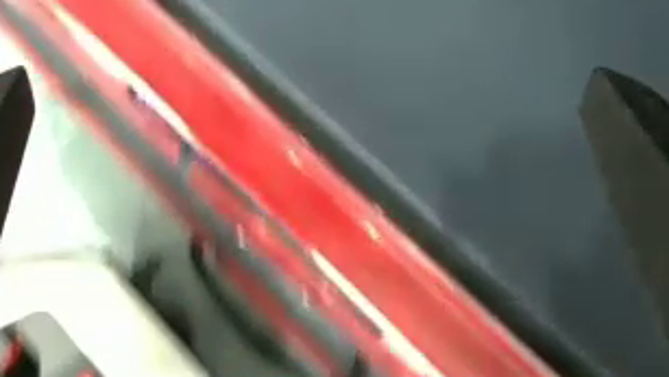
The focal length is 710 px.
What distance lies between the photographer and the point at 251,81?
0.228 metres

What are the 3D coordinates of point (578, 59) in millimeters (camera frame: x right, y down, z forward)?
(75, -40, 231)

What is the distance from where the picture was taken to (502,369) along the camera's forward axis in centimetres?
22.1

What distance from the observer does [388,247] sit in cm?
22.3

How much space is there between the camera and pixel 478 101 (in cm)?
22.7

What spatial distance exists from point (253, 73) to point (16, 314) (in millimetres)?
810

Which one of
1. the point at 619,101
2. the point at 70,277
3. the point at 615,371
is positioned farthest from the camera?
the point at 70,277

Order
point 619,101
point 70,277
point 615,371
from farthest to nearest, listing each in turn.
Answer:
point 70,277 → point 615,371 → point 619,101

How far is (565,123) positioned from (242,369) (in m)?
0.848

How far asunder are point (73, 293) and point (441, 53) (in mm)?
789

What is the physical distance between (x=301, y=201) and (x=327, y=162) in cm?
2.1

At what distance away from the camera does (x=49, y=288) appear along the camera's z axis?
90.9 centimetres

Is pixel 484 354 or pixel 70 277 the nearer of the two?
pixel 484 354

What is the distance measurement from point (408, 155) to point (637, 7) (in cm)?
8.8

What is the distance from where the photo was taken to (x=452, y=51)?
23.1cm

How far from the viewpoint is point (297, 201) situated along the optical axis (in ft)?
0.784

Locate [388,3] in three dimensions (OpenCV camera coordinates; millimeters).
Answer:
(18, -60, 234)

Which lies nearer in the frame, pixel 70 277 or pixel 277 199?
pixel 277 199

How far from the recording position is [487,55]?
0.231m

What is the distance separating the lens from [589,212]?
0.221 m

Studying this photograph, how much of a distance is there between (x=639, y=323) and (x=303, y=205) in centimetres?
10.1

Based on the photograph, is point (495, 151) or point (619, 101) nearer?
point (619, 101)

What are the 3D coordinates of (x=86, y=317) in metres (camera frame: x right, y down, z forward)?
(-0.315, 0.164, 0.901)
